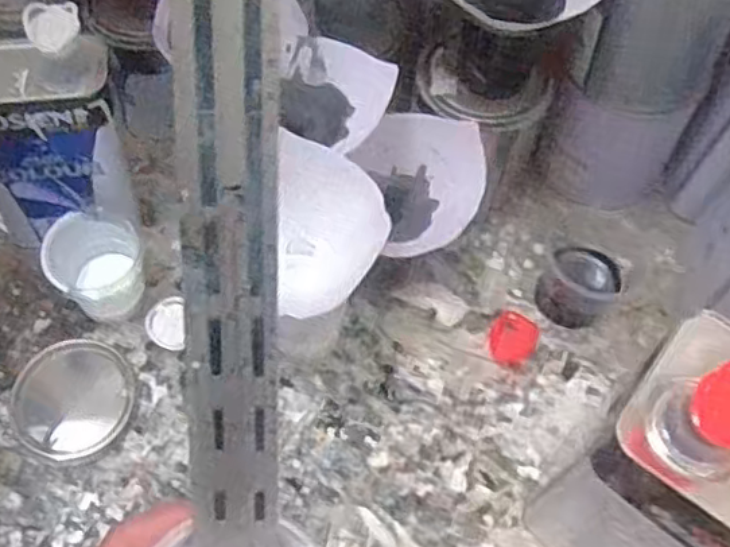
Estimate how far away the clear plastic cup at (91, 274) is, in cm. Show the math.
Edge pixels: (94, 215), (94, 320)
Actual span ≈ 8.5 cm
Span in the image = 320 - 215 = 105 px
Focal length ≈ 810 px
Distance = focal length · actual span / span in the image = 810 · 8.5 / 105 = 65.6 cm
